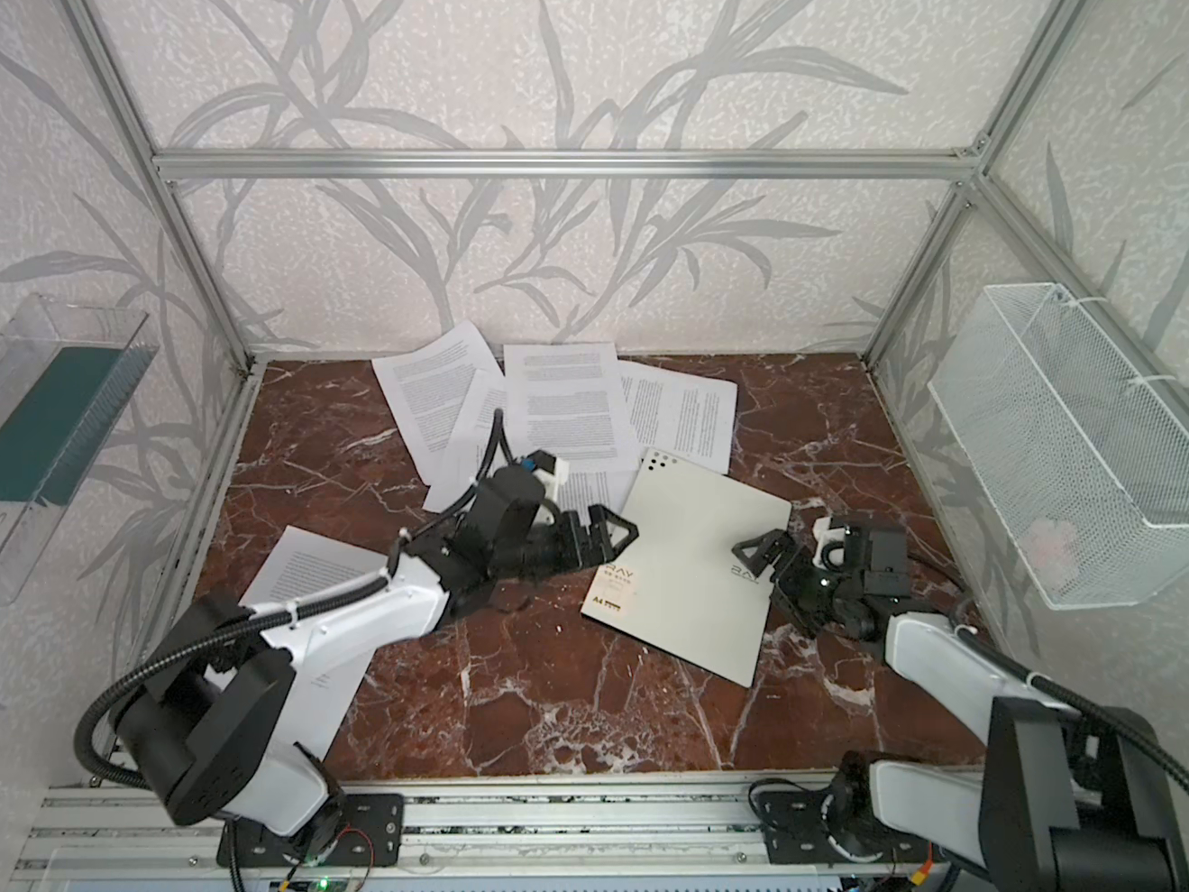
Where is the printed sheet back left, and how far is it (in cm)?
(431, 378), 121.5 cm
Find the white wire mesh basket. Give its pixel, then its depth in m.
(1087, 501), 0.789 m
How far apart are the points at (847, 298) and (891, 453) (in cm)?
28.9
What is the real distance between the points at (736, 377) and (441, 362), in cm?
54.5
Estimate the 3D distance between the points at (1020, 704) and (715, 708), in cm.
44.0
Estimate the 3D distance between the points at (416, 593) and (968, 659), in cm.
46.1
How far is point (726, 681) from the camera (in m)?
0.861
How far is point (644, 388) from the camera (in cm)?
119.6
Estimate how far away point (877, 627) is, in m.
0.660
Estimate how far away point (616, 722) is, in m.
0.835
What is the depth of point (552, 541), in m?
0.736
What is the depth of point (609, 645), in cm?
89.7
